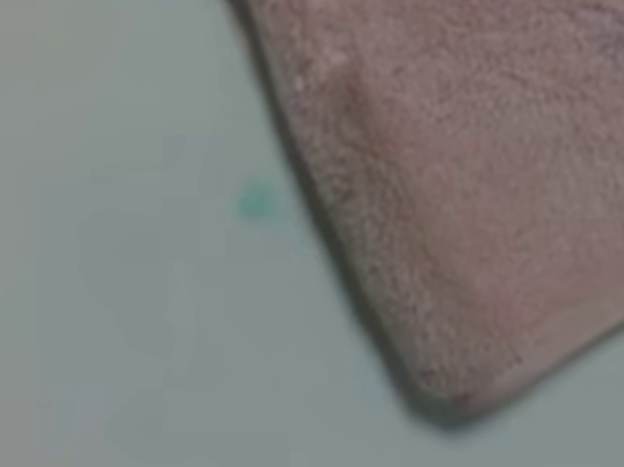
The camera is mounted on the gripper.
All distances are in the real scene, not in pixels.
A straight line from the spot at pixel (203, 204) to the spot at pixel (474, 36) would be 7 cm long.
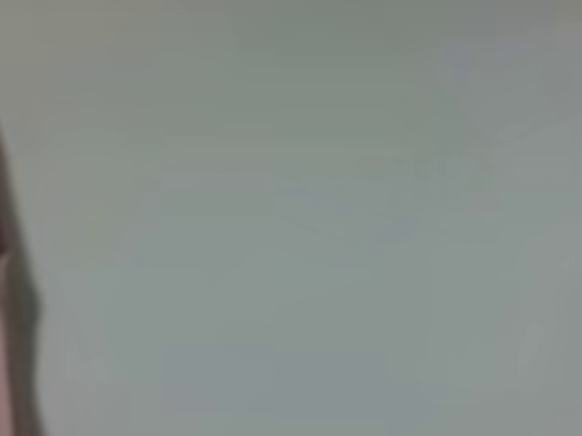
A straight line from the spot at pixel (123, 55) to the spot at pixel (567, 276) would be 28 cm long.
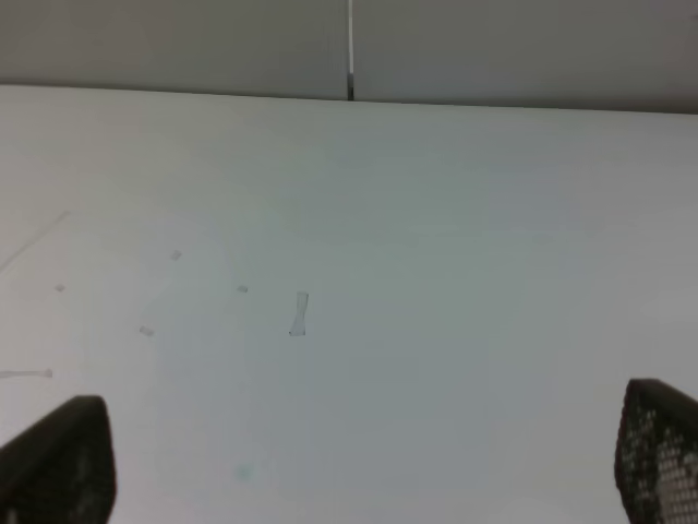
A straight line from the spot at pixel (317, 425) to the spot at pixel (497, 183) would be 30 cm long.
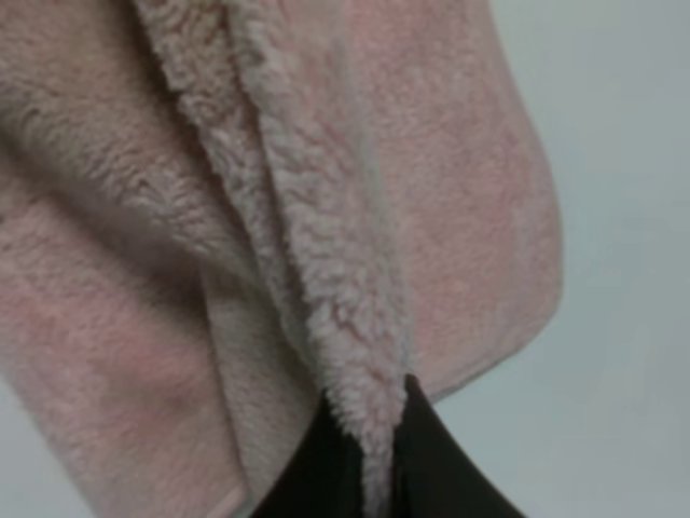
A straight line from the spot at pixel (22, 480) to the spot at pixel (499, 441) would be 16 cm long.
